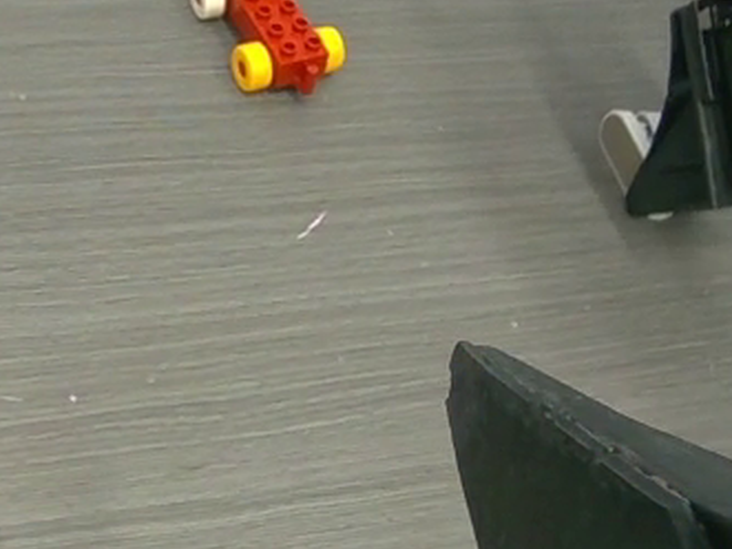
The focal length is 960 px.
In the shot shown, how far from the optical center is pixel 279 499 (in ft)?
1.380

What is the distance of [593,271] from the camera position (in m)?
0.543

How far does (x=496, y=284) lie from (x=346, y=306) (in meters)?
0.085

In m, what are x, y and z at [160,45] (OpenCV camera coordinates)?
(-0.122, -0.137, 0.553)

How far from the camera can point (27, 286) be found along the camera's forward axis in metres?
0.442

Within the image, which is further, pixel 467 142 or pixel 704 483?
pixel 467 142

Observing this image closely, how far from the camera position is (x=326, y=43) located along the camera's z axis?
0.552 metres

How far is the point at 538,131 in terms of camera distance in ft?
1.947

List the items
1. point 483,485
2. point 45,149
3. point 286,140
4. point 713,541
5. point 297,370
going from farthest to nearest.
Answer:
1. point 286,140
2. point 45,149
3. point 297,370
4. point 483,485
5. point 713,541

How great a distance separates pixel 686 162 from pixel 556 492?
1.432 ft

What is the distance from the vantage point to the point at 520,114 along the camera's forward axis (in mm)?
598

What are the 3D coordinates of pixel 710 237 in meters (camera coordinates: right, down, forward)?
(0.189, -0.021, 0.579)

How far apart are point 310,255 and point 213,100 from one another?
0.115m

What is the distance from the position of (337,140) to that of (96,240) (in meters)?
0.154

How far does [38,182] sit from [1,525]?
0.183m

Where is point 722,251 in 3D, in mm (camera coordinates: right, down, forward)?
(193, -14, 576)

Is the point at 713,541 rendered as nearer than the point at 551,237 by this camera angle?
Yes

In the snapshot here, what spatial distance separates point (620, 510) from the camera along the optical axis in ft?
0.322

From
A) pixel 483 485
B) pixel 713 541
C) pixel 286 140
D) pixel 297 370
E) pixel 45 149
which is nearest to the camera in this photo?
pixel 713 541

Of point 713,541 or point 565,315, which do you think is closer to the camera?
point 713,541

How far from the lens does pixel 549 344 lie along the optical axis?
507mm

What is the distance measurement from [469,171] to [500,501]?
440 mm

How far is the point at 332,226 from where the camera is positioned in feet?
1.682
